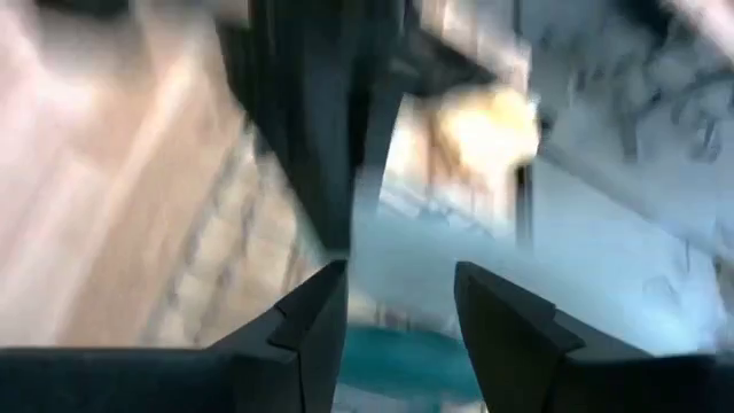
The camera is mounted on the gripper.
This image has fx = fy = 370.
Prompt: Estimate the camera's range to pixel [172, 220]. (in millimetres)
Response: 367

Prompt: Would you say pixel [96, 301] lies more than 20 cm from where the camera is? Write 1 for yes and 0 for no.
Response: 1

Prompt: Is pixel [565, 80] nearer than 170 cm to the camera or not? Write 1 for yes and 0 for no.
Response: 0

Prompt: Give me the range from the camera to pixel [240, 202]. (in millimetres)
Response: 406

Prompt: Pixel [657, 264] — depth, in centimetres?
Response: 237.8

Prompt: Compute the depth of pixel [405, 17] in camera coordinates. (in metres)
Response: 0.152

